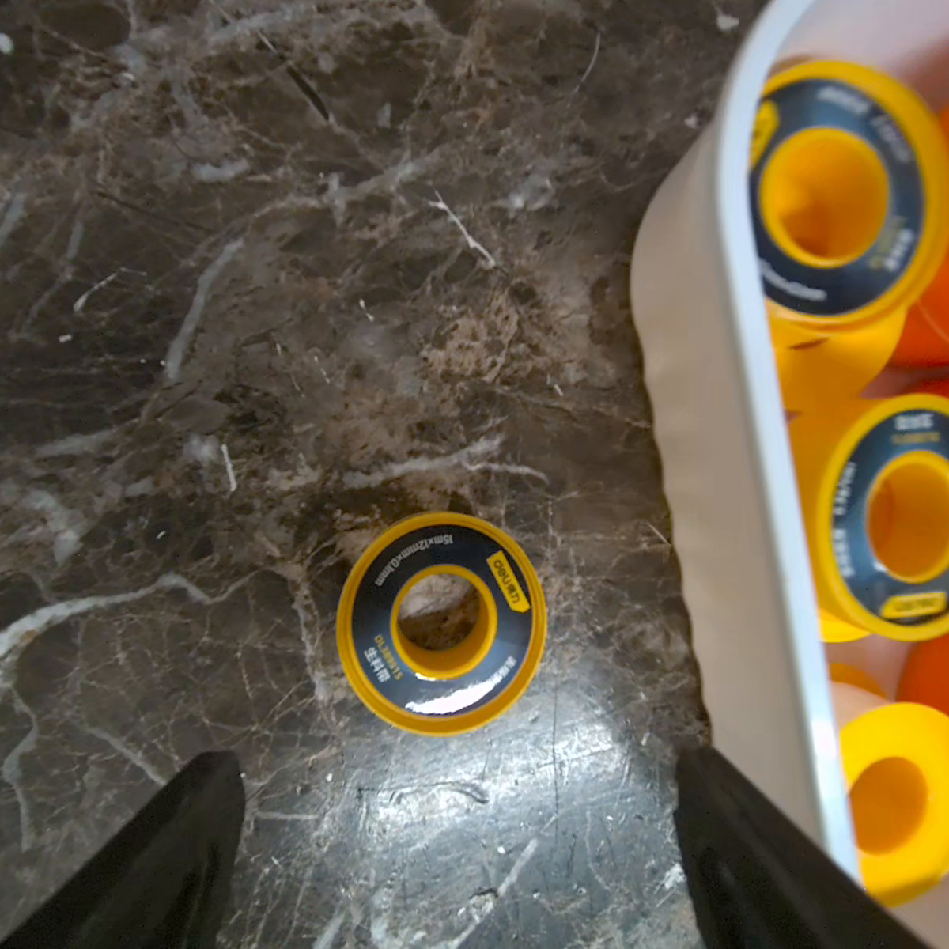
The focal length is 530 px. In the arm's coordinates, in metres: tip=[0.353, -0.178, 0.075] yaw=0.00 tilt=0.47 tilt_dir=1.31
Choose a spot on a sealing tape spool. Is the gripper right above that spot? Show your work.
Sealing tape spool: at (436, 693)
Where the gripper would land: (431, 671)
Offset right in the picture ≈ 0.002 m
Offset up in the picture ≈ -0.006 m
Picture right, in the arm's axes = (cos(yaw), sin(yaw)) = (cos(0.00), sin(0.00)) = (1.000, 0.000)
Picture up, in the arm's axes = (-sin(yaw), cos(yaw)) = (0.000, 1.000)
Move = offset right * picture right + offset up * picture up = 0.002 * (1.000, 0.000) + (-0.006) * (0.000, 1.000) = (0.002, -0.006) m
Target = tip + move = (0.353, -0.178) + (0.002, -0.006) = (0.355, -0.184) m
Length of the move = sqrt(0.002^2 + (-0.006)^2) = 0.006 m
Lined up (within 0.02 m)? 0.006 < 0.02, so yes
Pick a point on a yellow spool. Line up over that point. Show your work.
Yellow spool: at (905, 753)
Where the gripper would land: (431, 671)
Offset right in the picture ≈ 0.132 m
Offset up in the picture ≈ -0.024 m
Picture right, in the arm's axes = (cos(yaw), sin(yaw)) = (cos(0.00), sin(0.00)) = (1.000, 0.000)
Picture up, in the arm's axes = (-sin(yaw), cos(yaw)) = (0.000, 1.000)
Move = offset right * picture right + offset up * picture up = 0.132 * (1.000, 0.000) + (-0.024) * (0.000, 1.000) = (0.132, -0.024) m
Target = tip + move = (0.353, -0.178) + (0.132, -0.024) = (0.485, -0.202) m
Length of the move = sqrt(0.132^2 + (-0.024)^2) = 0.134 m
Already lined up (within 0.02 m)? 0.134 >= 0.02, so no
